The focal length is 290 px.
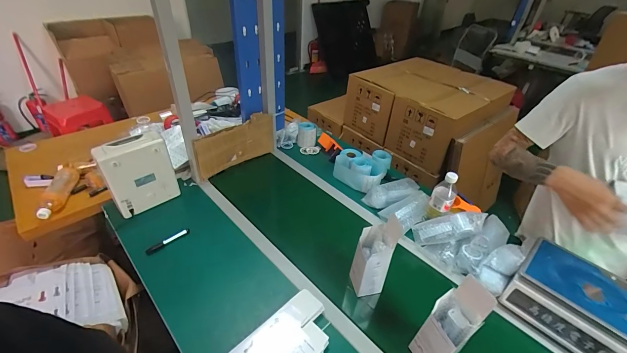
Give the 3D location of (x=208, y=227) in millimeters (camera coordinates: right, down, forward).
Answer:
(-344, 166, 951)

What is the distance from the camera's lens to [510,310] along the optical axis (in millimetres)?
752

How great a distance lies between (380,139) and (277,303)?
139.9 centimetres

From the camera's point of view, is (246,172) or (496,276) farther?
(246,172)

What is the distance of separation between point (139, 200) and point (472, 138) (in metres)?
1.67

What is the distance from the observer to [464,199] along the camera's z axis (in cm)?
103.4

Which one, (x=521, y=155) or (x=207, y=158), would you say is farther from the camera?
(x=207, y=158)

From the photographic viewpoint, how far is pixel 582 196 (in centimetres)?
64.7

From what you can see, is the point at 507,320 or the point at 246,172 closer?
the point at 507,320

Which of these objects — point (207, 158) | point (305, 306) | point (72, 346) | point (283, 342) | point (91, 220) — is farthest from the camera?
point (91, 220)

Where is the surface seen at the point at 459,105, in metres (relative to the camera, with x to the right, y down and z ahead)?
(0.755, -0.369, 1.503)

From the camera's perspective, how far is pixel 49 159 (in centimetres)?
132.1

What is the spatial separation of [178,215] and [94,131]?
831 mm

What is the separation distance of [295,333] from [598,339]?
683mm

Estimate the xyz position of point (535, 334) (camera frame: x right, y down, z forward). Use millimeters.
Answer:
(549, 390, 717)

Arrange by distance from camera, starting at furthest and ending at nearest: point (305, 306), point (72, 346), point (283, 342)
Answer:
point (305, 306) → point (283, 342) → point (72, 346)

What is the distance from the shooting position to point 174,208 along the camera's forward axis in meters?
1.01

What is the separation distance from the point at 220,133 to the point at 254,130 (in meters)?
0.15

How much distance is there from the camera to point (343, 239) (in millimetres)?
1066

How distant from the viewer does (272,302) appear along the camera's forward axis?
0.75 meters

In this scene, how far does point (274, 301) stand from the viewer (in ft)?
2.46

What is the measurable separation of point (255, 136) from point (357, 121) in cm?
94.0

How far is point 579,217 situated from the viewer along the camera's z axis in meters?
0.67
